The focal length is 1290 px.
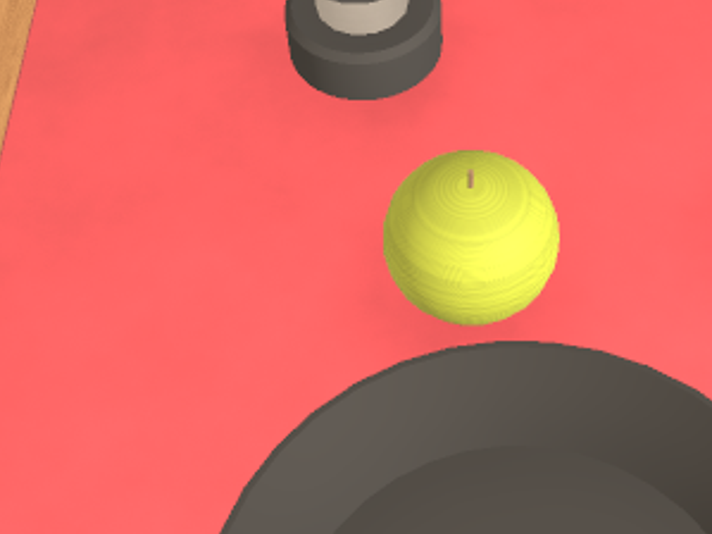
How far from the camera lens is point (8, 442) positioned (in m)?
0.57

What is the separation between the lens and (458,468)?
54.7 centimetres

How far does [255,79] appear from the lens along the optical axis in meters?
0.69

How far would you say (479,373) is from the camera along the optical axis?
536mm

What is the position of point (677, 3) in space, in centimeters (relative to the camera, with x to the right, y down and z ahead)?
(18.0, -14.7, 70.5)

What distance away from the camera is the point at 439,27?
2.200 ft

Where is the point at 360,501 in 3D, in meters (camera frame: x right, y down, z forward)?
(0.002, 0.097, 0.541)

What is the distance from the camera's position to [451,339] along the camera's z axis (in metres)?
0.59

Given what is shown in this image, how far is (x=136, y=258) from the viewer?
0.63 meters

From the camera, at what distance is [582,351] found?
0.53m

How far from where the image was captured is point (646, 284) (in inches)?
23.55
